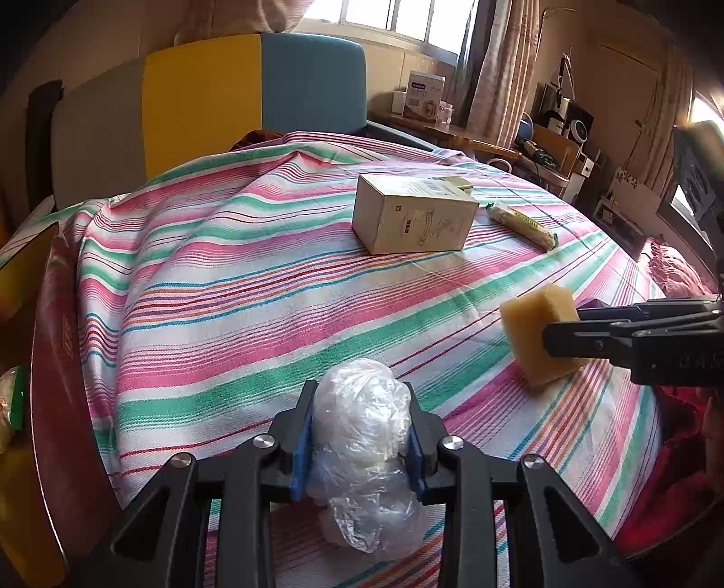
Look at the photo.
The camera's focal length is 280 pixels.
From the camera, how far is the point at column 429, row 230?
20.9 cm
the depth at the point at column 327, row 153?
34.0 cm
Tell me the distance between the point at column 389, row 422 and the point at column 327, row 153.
36.8 cm
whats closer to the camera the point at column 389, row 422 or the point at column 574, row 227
the point at column 389, row 422
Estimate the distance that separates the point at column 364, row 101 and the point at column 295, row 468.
102.7 cm
